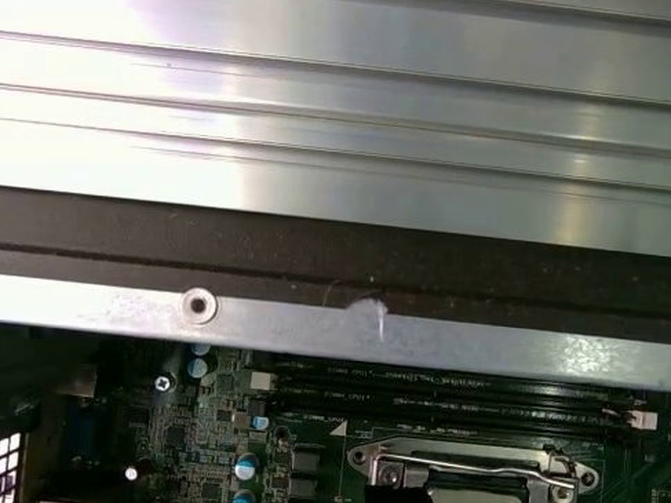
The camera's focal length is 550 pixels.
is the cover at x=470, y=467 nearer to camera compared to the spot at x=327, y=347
Nope
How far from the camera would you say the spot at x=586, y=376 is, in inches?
I'd say 2.9 in.
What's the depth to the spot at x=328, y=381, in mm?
It's about 217 mm away.
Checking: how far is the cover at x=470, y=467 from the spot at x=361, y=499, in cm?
They're about 4.6 cm apart.
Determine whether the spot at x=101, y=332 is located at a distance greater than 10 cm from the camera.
Nope
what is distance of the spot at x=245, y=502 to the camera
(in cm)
20.8 cm from the camera.
